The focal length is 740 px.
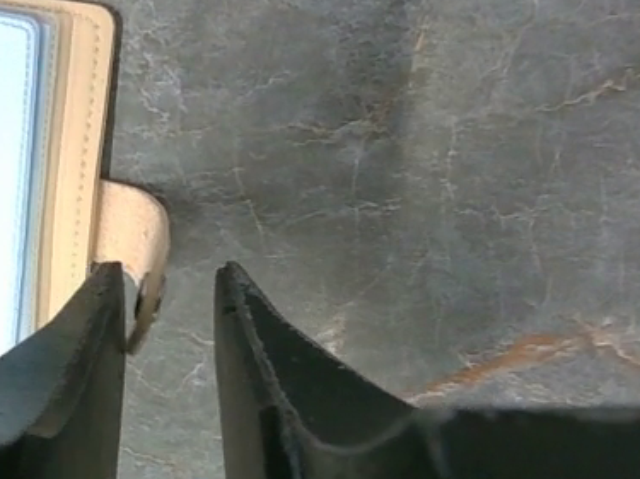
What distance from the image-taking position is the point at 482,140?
0.551 ft

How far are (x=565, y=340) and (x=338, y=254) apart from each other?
5.5 centimetres

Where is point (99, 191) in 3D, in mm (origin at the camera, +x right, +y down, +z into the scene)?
(-52, -11, 170)

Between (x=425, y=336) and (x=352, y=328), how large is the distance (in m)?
0.017

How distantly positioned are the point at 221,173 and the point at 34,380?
0.094 m

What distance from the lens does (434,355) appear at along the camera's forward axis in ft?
0.616

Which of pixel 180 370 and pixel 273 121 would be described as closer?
pixel 273 121

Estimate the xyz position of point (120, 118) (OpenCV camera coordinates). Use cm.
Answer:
(-4.6, -2.8, 16.6)

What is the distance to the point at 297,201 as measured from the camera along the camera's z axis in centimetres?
17.4

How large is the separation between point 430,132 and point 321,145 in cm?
2.4

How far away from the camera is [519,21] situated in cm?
15.9

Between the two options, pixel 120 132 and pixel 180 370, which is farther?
pixel 180 370

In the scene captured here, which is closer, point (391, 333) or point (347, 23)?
point (347, 23)

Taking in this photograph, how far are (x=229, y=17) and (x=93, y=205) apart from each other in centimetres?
5.4

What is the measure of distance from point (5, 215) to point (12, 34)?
4.3 cm

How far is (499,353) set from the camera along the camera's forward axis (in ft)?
0.614

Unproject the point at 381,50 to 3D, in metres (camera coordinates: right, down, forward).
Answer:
(0.013, -0.041, 0.161)

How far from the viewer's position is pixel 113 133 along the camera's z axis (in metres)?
0.168

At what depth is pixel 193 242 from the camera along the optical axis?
0.178 metres

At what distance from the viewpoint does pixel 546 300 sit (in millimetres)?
182

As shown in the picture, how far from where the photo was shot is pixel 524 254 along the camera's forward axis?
0.583ft
